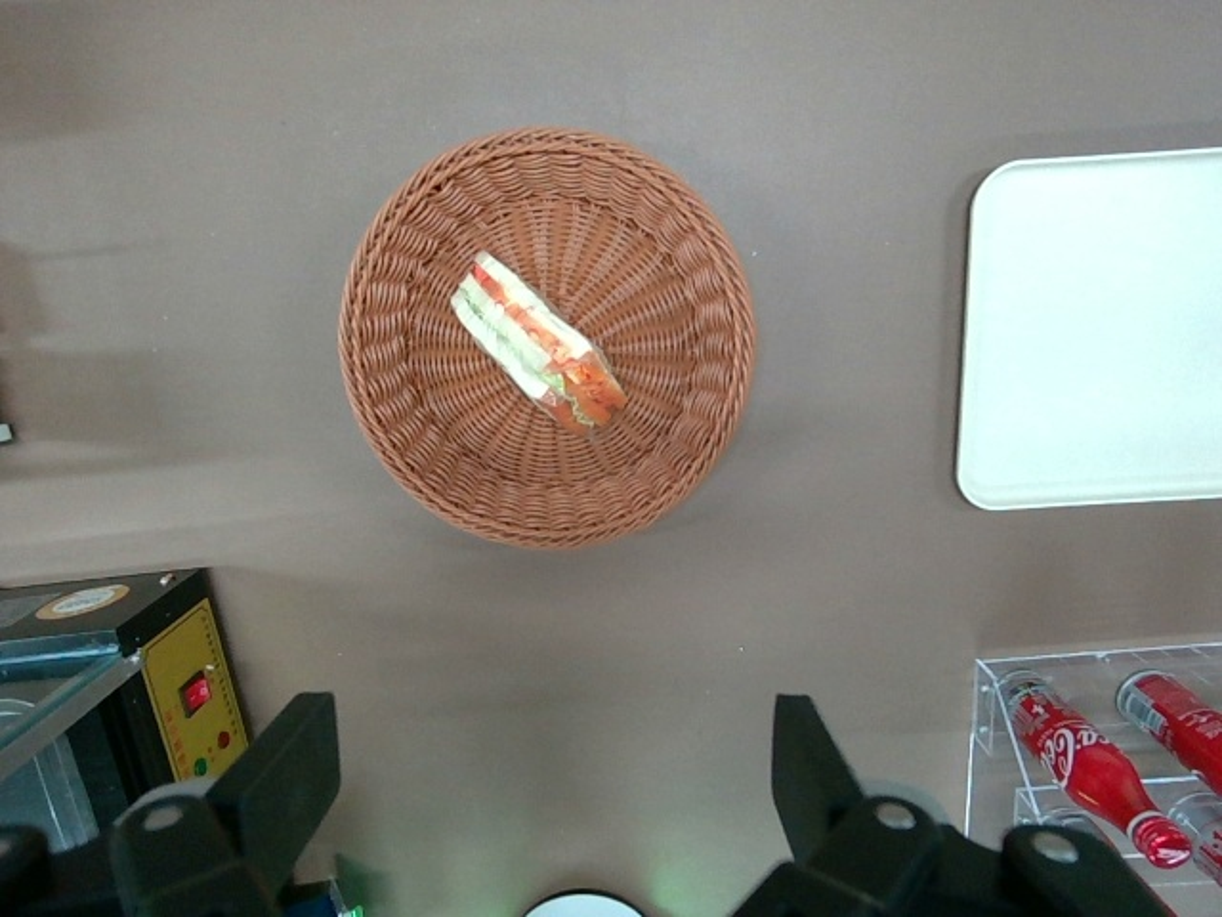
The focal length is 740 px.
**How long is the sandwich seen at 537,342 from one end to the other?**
around 5.7 inches

